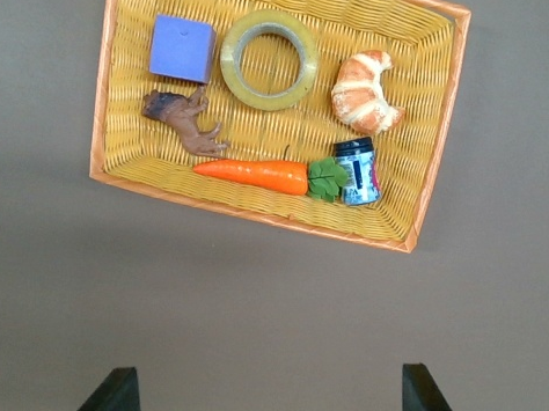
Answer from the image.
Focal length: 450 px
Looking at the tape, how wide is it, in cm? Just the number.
11.3

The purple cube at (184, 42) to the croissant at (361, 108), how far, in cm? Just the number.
21.3

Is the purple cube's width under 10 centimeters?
yep

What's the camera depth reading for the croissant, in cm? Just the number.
52.9

